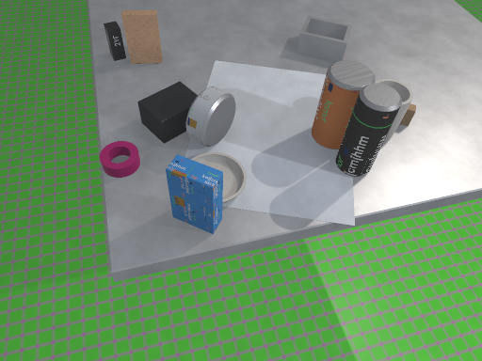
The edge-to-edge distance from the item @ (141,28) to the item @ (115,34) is 1.1 cm.
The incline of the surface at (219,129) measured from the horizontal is 90°.
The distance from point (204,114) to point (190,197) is 13.5 cm.
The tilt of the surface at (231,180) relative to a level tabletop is 0°.
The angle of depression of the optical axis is 51°.
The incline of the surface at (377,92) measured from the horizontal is 0°.
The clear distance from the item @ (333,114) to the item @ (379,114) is 0.5 cm.
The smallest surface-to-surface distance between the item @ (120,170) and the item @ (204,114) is 7.5 cm.
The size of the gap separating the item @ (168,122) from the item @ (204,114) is 1.4 cm.
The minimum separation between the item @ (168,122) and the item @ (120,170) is 4.3 cm.
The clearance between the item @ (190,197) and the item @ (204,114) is 8.7 cm.
